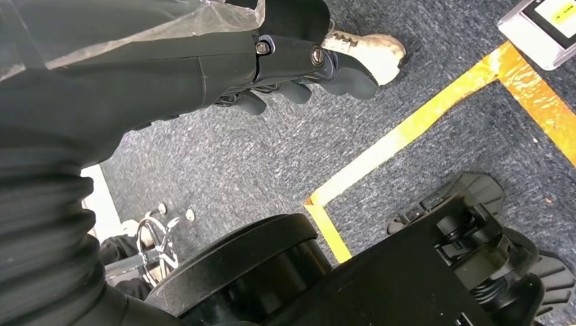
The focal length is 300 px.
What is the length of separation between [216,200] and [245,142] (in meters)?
0.263

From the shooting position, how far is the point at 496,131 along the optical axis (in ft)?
1.711

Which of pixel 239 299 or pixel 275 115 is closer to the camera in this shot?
pixel 239 299

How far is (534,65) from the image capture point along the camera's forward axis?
48.1 centimetres

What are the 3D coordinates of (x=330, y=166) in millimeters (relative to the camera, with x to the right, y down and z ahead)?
(106, 3, 746)

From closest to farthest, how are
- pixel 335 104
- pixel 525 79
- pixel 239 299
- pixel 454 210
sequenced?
pixel 239 299, pixel 454 210, pixel 525 79, pixel 335 104

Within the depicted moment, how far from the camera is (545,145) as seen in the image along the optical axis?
482 mm

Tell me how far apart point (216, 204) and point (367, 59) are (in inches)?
28.52

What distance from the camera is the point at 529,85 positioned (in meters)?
0.487

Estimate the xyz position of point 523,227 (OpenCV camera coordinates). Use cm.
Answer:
(40.9, 10.8, 50.8)

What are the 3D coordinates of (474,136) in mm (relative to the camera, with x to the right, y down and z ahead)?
(346, -54, 544)

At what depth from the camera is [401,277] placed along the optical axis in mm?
163

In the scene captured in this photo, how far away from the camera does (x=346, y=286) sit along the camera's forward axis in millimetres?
151

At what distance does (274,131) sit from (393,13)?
0.422 meters

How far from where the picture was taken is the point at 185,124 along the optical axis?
1156mm

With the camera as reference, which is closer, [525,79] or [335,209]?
[525,79]

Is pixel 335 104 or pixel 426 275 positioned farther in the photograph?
pixel 335 104

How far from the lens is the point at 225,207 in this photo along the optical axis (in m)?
1.027

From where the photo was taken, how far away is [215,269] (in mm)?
144

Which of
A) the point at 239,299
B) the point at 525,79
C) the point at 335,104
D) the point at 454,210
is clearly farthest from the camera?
the point at 335,104

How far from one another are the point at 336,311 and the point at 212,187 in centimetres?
97.8

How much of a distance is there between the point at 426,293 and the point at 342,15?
0.681 meters

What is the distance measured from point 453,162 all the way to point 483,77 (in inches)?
6.38
